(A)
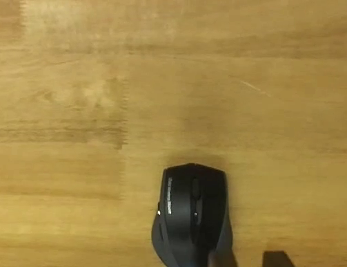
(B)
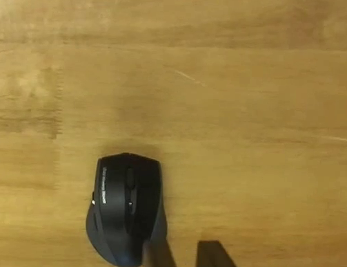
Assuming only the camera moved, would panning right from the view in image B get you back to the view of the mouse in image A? No.
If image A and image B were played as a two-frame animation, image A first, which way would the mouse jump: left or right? Left.
